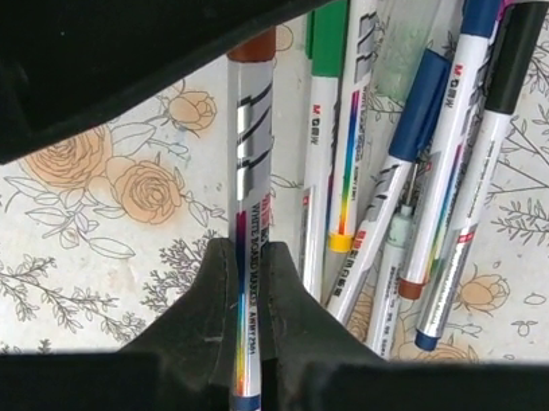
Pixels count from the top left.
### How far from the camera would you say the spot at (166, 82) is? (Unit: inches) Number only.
3.7

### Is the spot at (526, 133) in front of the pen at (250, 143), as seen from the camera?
Nope.

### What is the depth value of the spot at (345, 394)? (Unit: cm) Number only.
3.4

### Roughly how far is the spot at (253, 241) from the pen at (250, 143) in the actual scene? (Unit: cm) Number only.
2.3

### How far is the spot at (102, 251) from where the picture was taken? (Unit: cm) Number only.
24.9

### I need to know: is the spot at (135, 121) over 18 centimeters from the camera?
Yep.

